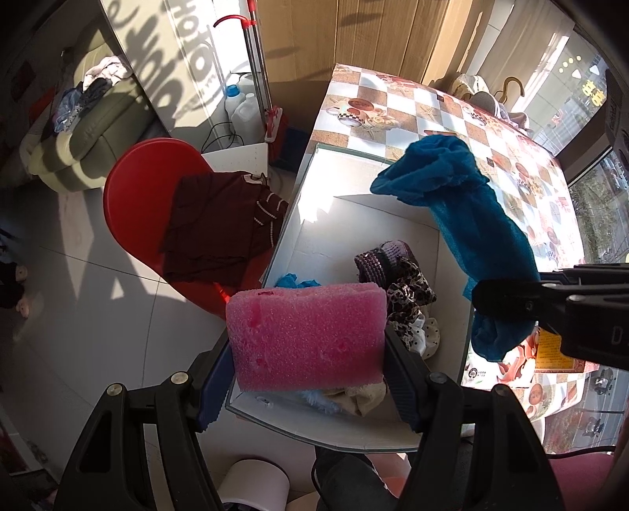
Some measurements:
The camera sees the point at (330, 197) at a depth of 33.8 centimeters.
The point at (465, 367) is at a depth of 21.8 centimeters.
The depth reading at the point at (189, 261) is 57.5 centimeters.
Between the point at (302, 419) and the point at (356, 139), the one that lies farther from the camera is the point at (356, 139).
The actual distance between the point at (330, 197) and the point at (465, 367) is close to 28.9 centimeters.
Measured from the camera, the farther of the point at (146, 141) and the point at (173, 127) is the point at (173, 127).
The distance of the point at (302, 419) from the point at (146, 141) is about 61.4 centimeters.
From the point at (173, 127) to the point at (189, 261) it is 77.4 centimeters.
